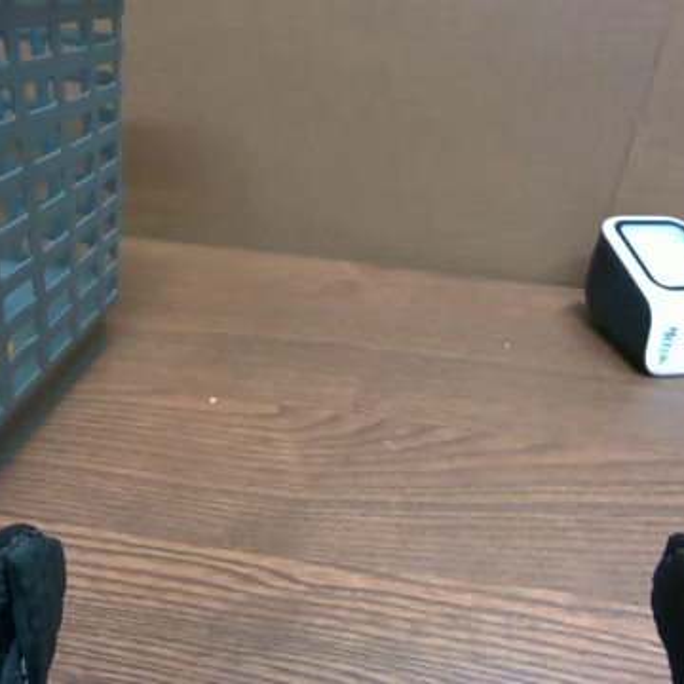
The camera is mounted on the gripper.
1. Does reaching the basket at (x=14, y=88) mean moving the hand left or right?
left
2. In gripper-forward terms, how far away is the basket from the tips? (Unit: centimeters) Number only.
21
3. What is the up/down distance the TCP must travel in the tool frame to align with the basket? (Unit: centimeters)
5 up
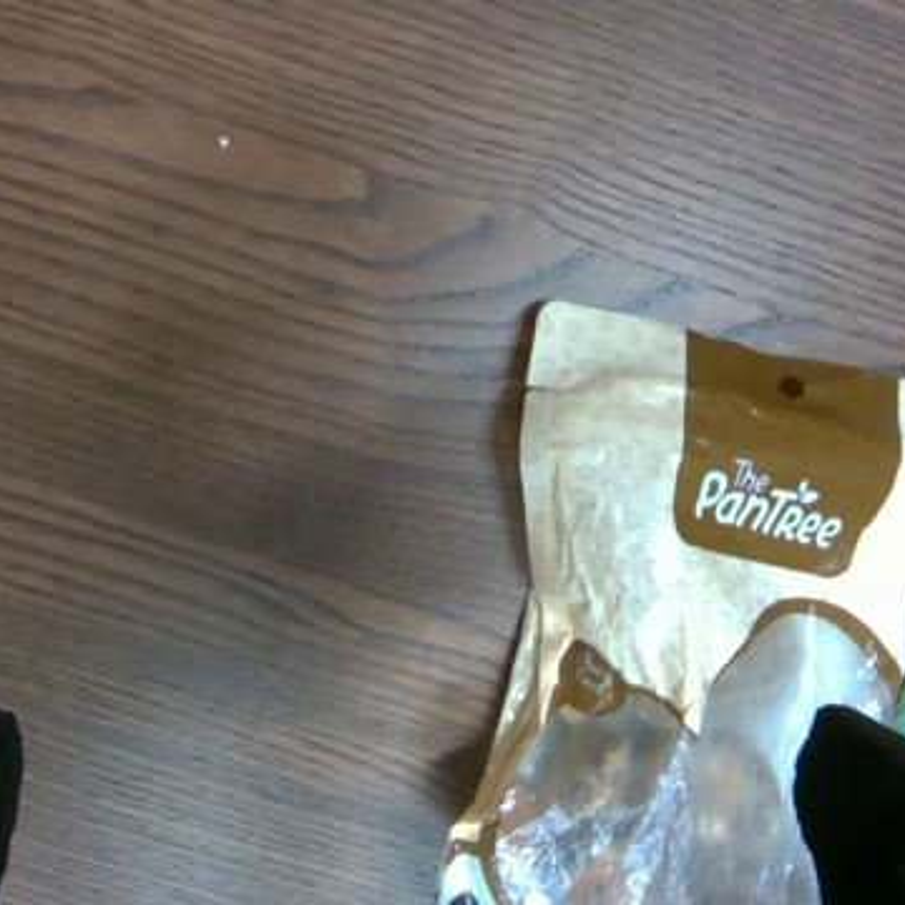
4. Does reaching the brown snack pouch mean moving the hand left or right?
right
5. In gripper-forward terms, how far away is the brown snack pouch from the tips? (Unit: centimeters) Number only.
13
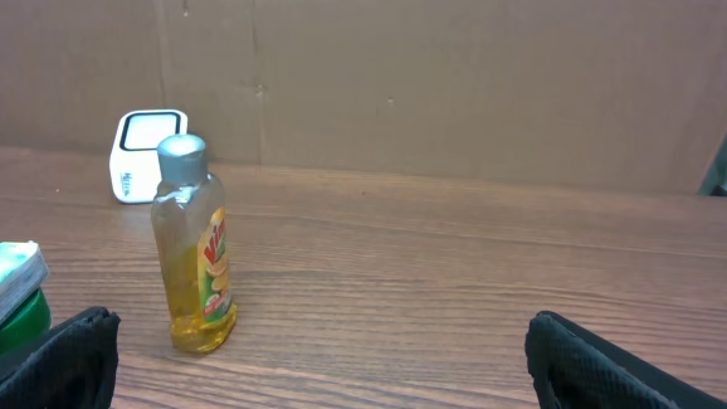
6. Does reaching the yellow bottle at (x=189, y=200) mean moving the hand left or right?
left
7. In gripper-forward terms, how far away is the yellow bottle from the tips? (Unit: centimeters) Number only.
17
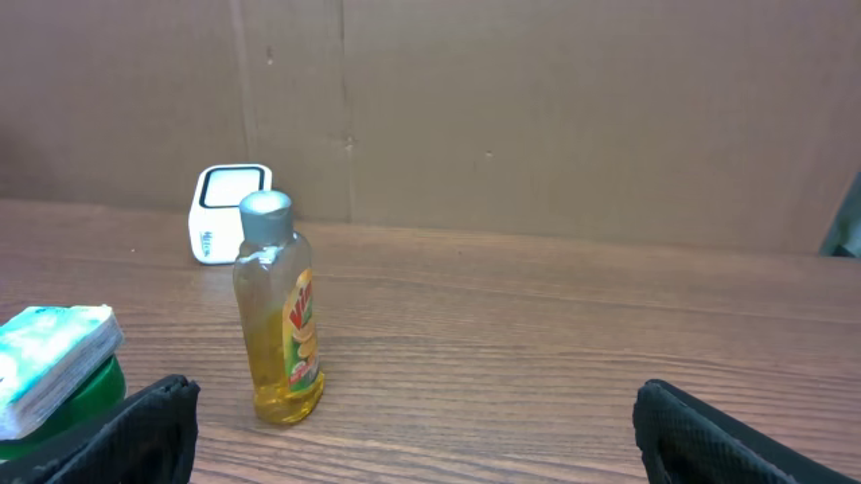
8. Does reaching the yellow bottle mean moving the hand left or right?
left
9. In gripper-forward terms, how far away is the yellow bottle from the tips? (Unit: centimeters) Number only.
17
